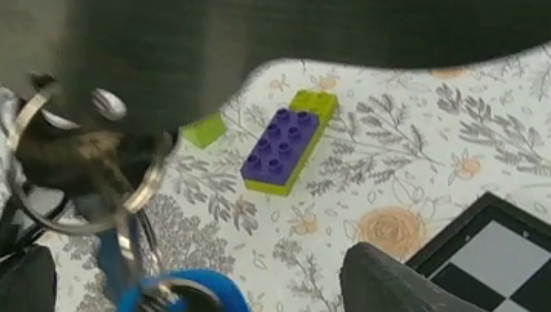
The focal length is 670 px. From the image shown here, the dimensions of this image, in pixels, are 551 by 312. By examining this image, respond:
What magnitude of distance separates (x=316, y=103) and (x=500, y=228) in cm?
17.2

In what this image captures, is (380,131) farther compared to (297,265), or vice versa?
(380,131)

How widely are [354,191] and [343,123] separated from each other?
68mm

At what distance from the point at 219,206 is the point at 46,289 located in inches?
12.69

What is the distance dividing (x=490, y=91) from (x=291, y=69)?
0.504 ft

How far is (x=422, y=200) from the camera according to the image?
425 mm

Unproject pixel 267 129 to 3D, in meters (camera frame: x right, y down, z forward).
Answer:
(-0.007, -0.018, 0.469)

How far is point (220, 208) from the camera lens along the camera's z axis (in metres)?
0.456

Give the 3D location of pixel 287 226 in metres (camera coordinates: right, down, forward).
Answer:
(0.006, 0.046, 0.433)

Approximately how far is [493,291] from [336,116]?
0.192 meters

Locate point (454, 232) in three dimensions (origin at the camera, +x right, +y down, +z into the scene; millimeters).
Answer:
(97, 42, 377)

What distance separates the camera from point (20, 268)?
121 mm

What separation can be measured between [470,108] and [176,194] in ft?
0.698

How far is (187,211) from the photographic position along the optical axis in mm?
461

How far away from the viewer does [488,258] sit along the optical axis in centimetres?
36.2

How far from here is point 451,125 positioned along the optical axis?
1.532ft

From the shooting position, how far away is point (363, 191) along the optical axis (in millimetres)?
440

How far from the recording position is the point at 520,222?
0.374 metres

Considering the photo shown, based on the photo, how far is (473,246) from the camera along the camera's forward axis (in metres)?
0.369
